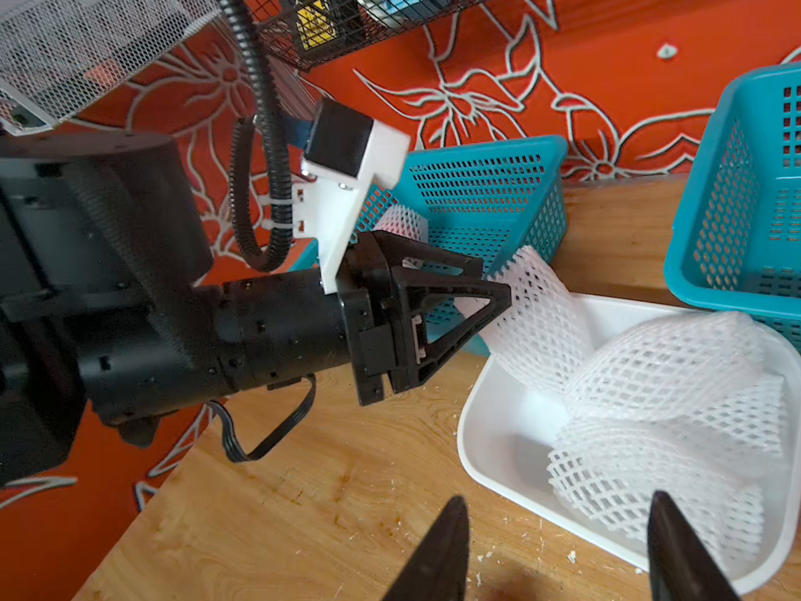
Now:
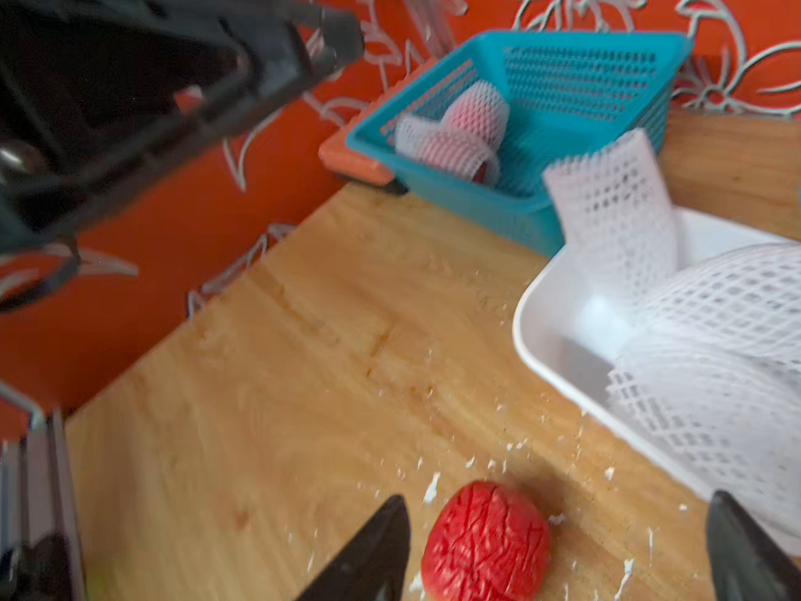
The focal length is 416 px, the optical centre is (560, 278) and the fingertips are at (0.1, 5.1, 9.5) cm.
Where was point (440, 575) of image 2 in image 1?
out of view
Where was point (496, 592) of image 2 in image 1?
out of view
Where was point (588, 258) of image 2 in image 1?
[511, 363]
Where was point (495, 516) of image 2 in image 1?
out of view
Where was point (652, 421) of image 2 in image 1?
[588, 507]
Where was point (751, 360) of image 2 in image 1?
[656, 427]
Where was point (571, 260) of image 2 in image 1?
[500, 365]
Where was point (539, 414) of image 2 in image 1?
[502, 516]
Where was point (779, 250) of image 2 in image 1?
[655, 329]
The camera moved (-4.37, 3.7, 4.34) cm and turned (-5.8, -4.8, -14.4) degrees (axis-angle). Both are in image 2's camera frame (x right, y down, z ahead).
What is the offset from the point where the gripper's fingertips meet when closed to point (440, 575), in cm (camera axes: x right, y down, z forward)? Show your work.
Same point in image 1: out of view, so can't triangulate
Depth ~ 22.5 cm
Right of the camera ~ -6.4 cm
Down from the camera ~ 15.0 cm
From the fingertips = (right, down, depth) - fingertips = (-6.4, 15.0, 22.5) - (0.1, 5.1, 9.5) = (-6.5, 9.9, 13.0) cm
Would closing now pinch that exact spot? no
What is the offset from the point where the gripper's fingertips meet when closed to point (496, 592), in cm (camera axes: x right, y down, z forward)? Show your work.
Same point in image 1: out of view, so can't triangulate
Depth ~ 22.1 cm
Right of the camera ~ -3.4 cm
Down from the camera ~ 15.6 cm
From the fingertips = (right, down, depth) - fingertips = (-3.4, 15.6, 22.1) - (0.1, 5.1, 9.5) = (-3.5, 10.5, 12.6) cm
Would closing now pinch that exact spot? no
